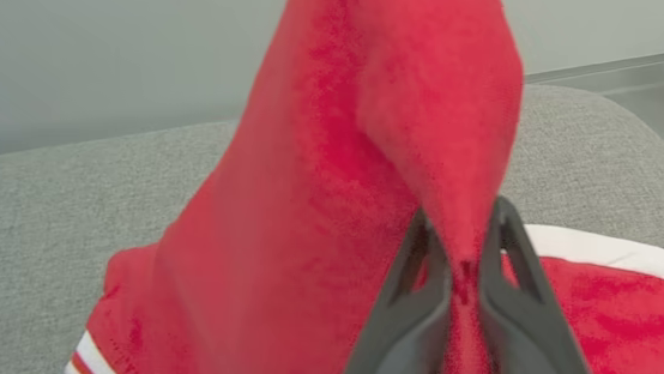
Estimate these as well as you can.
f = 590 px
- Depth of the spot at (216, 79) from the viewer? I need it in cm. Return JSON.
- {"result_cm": 69.9}
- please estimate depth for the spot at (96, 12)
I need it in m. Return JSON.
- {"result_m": 0.615}
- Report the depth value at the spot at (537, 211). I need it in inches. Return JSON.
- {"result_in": 11.3}
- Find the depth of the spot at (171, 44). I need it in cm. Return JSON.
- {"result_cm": 65.6}
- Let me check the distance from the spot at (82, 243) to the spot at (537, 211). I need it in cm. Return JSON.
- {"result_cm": 21.5}
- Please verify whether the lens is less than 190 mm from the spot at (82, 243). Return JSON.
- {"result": false}
